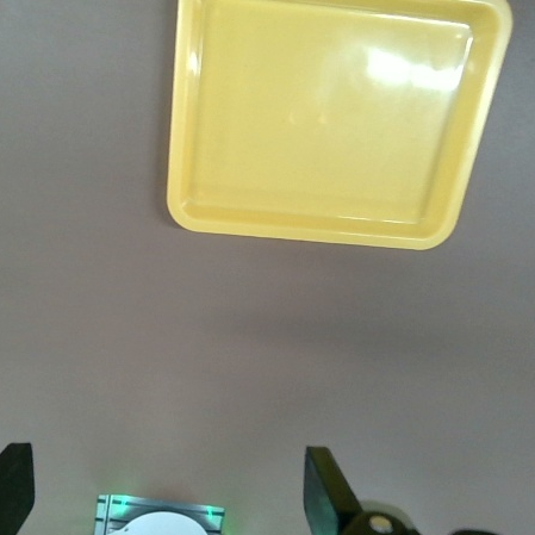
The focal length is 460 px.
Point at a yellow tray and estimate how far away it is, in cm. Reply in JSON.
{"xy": [329, 118], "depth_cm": 51.1}
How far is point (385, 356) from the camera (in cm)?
61.9
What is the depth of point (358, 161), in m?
0.53
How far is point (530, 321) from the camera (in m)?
0.60
